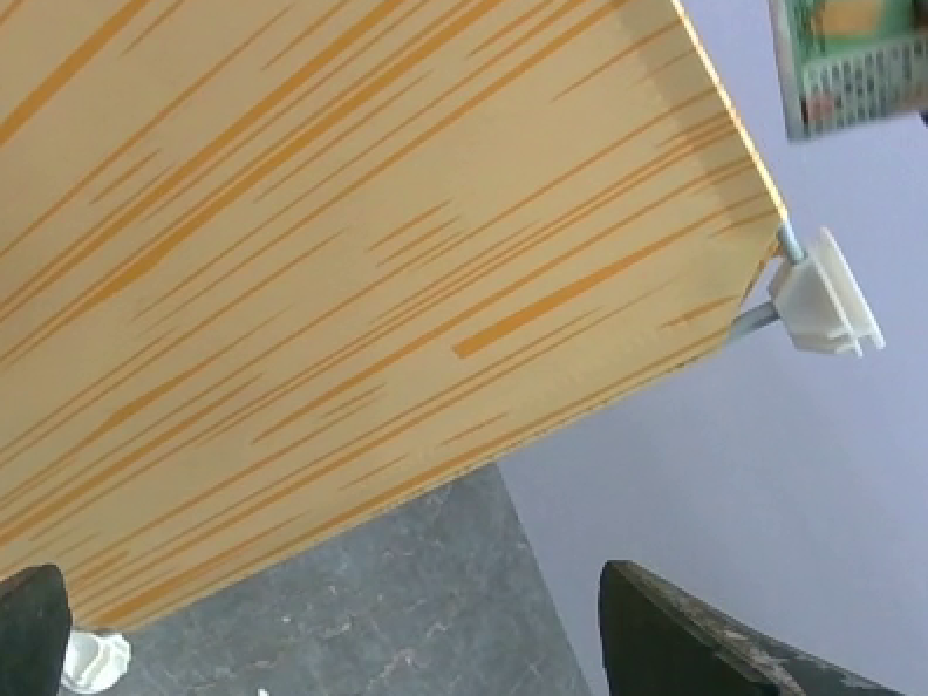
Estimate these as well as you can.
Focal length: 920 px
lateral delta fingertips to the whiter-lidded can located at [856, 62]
Right 18.2 cm.
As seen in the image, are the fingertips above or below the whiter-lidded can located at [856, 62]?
Below.
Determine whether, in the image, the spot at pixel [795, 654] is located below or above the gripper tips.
Below.
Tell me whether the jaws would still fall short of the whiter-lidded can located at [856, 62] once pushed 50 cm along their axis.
No.
